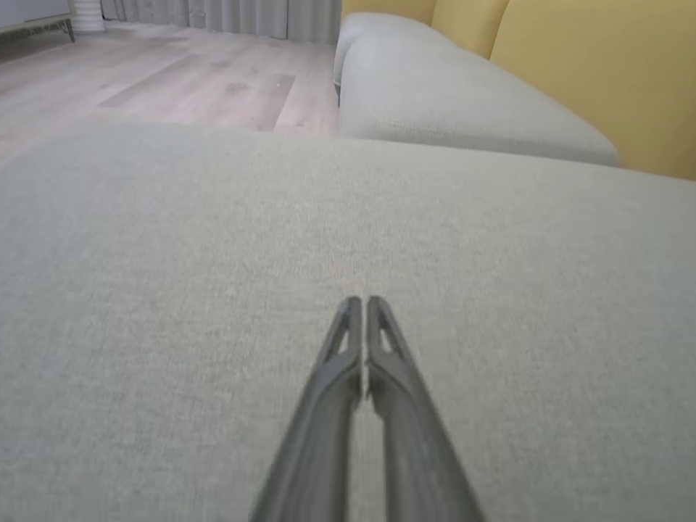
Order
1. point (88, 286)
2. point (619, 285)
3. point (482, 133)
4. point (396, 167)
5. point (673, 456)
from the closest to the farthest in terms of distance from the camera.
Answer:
1. point (673, 456)
2. point (88, 286)
3. point (619, 285)
4. point (396, 167)
5. point (482, 133)

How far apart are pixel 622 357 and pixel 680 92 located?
73.9 cm

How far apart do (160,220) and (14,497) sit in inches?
7.12

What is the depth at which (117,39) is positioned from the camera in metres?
2.638

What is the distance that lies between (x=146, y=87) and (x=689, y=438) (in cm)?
220.8

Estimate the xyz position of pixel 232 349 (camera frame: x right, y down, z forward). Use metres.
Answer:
(-0.061, 0.047, 0.188)

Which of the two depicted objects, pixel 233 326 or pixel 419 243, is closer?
pixel 233 326

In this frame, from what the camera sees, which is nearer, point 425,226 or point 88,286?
point 88,286

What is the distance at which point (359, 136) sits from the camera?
2.310 feet

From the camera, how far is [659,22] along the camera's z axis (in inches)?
27.33

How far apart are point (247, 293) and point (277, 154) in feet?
0.667

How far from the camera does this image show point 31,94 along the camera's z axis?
156.6 cm

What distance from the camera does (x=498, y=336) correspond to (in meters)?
0.208

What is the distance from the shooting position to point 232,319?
202 mm

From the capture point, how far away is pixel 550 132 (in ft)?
2.253

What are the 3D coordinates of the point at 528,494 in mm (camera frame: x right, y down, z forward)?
(83, 108, 152)

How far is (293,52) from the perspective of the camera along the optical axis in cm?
292.6

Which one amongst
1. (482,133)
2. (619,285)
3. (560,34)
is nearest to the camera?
(619,285)

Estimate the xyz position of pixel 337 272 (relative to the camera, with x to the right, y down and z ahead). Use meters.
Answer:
(-0.007, 0.008, 0.236)

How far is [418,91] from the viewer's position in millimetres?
744

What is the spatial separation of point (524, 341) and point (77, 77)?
237.5 cm

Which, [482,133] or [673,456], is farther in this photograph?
[482,133]

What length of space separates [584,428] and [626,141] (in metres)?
0.832
